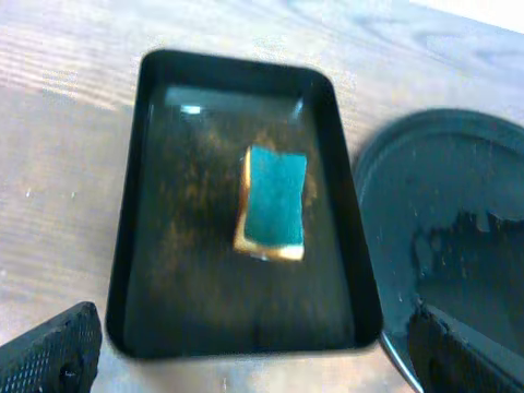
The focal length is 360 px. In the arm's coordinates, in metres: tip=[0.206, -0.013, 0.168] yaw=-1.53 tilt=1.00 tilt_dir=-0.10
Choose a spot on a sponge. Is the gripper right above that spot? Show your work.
Sponge: pixel (270, 216)
Where the gripper would land: (197, 369)
Gap right in the image: about 0.043 m
Gap up in the image: about 0.106 m
Image right, in the arm's axes = (cos(yaw), sin(yaw)) = (cos(-1.53), sin(-1.53)) = (0.041, -0.999)
Image up, in the arm's axes = (-sin(yaw), cos(yaw)) = (0.999, 0.041)
Move = gap right * image right + gap up * image up = 0.043 * (0.041, -0.999) + 0.106 * (0.999, 0.041) = (0.108, -0.039) m
Goal = tip + move = (0.206, -0.013) + (0.108, -0.039) = (0.314, -0.052) m
Distance to move = sqrt(0.108^2 + (-0.039)^2) = 0.115 m
Lined up (within 0.02 m)? 0.115 >= 0.02, so no
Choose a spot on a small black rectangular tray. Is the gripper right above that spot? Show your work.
Small black rectangular tray: pixel (204, 300)
Where the gripper would land: (197, 369)
Gap right in the image: about 0.001 m
Gap up in the image: about 0.046 m
Image right, in the arm's axes = (cos(yaw), sin(yaw)) = (cos(-1.53), sin(-1.53)) = (0.041, -0.999)
Image up, in the arm's axes = (-sin(yaw), cos(yaw)) = (0.999, 0.041)
Move = gap right * image right + gap up * image up = 0.001 * (0.041, -0.999) + 0.046 * (0.999, 0.041) = (0.046, 0.001) m
Goal = tip + move = (0.206, -0.013) + (0.046, 0.001) = (0.252, -0.012) m
Distance to move = sqrt(0.046^2 + 0.001^2) = 0.046 m
Lined up (within 0.02 m)? 0.046 >= 0.02, so no
